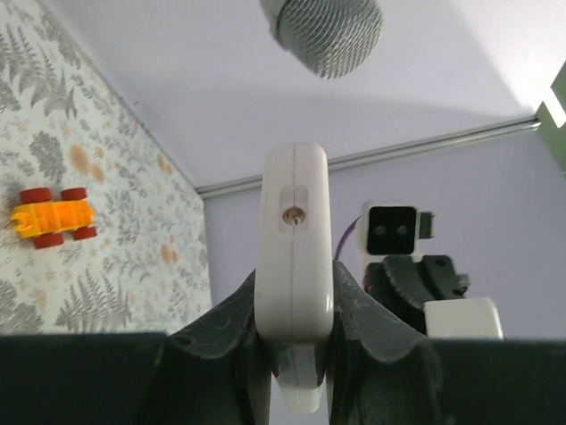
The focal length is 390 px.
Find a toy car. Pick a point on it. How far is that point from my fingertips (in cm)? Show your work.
Where the fingertips would meet: at (303, 266), depth ≈ 14.9 cm
Toy car: at (43, 217), depth ≈ 39.1 cm
Forward = object depth − fingertip depth = 39.1 − 14.9 = 24.2 cm
Right of the fingertips ≈ -27.1 cm
Down from the fingertips ≈ -1.9 cm
Straight-line distance = √(forward² + right² + down²) = √(24.2² + (-27.1)² + (-1.9)²) = 36.4 cm
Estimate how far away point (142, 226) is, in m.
0.659
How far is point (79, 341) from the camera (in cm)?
3.4
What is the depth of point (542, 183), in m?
0.971
